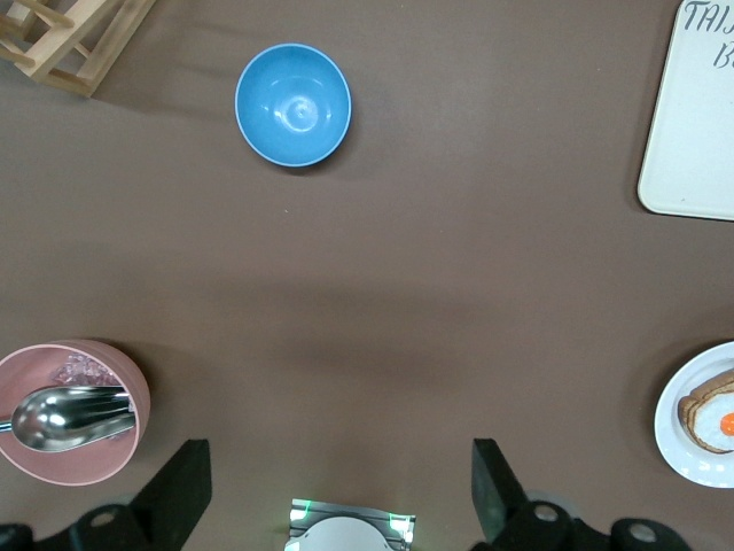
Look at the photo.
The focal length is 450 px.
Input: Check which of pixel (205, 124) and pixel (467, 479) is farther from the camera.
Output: pixel (467, 479)
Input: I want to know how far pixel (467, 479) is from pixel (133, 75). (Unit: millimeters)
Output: 724 mm
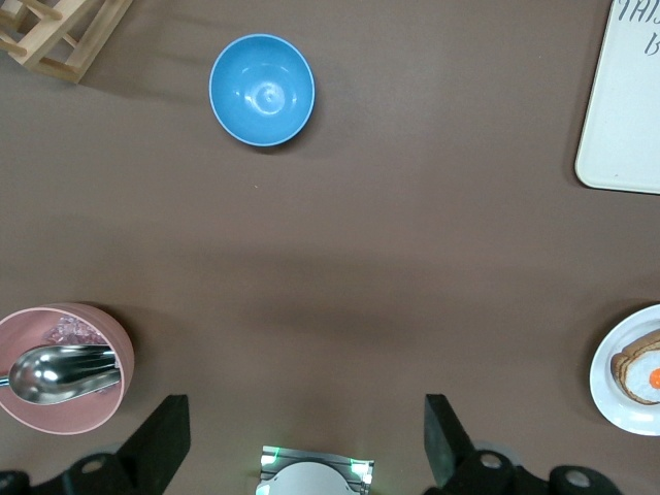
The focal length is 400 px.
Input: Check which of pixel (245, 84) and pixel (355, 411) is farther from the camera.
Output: pixel (355, 411)
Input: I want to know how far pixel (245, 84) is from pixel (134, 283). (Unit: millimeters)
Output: 346 mm
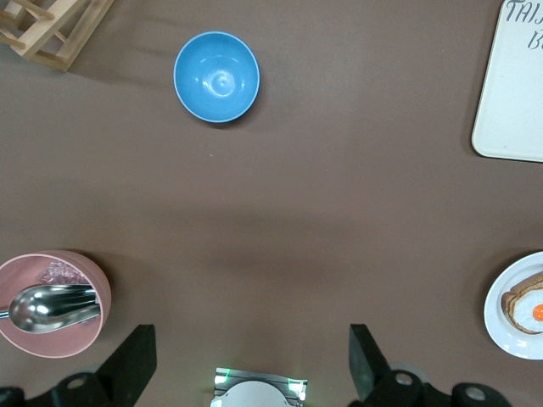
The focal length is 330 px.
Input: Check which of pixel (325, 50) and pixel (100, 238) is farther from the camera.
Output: pixel (100, 238)
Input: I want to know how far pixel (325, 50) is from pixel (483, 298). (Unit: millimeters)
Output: 554 mm
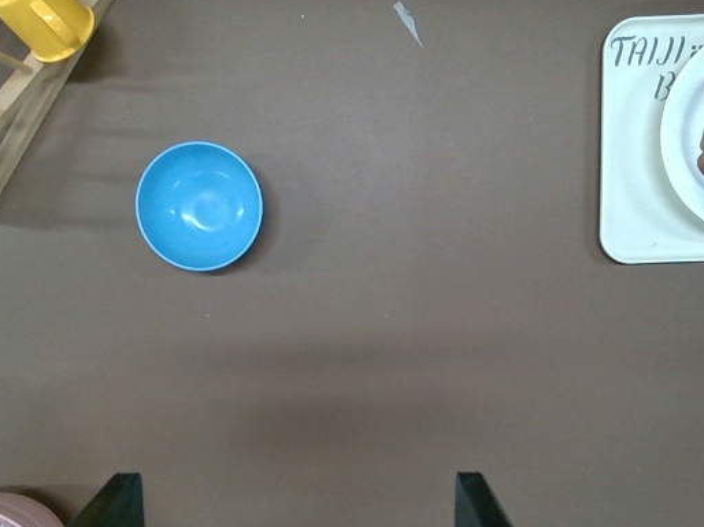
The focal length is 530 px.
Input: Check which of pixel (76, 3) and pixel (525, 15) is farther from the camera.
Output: pixel (525, 15)
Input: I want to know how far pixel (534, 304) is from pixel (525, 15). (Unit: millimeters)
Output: 320 mm
